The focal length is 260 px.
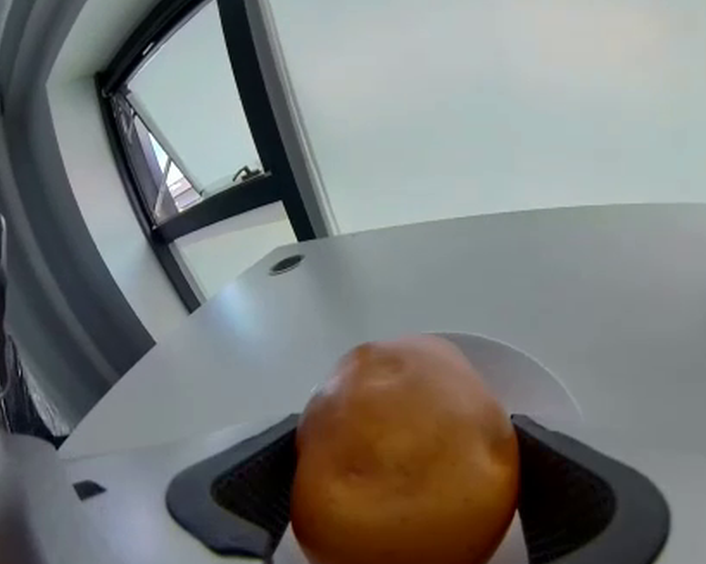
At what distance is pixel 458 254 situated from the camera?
0.936ft

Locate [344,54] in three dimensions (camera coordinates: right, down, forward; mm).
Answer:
(-51, -644, 612)

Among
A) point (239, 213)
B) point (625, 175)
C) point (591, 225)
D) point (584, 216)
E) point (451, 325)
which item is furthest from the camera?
point (239, 213)

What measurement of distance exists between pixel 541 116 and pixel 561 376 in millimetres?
742

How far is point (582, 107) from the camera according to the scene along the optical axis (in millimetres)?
451

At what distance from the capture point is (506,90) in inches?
20.33

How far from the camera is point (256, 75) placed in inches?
25.09

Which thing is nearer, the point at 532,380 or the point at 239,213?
the point at 532,380

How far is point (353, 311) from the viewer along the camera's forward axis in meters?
0.250

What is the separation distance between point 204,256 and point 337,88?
3.138 feet

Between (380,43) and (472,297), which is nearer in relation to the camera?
(472,297)

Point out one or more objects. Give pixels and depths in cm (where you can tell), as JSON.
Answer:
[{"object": "food", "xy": [404, 470], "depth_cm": 5.2}, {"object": "windows", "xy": [539, 52]}]

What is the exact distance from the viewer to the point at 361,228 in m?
0.887

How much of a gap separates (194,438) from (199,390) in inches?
2.19

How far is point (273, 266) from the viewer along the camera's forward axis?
1.489ft

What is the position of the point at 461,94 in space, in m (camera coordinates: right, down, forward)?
(0.270, -0.508, 0.566)

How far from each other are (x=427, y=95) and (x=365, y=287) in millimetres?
628

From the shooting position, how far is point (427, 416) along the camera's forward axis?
58mm
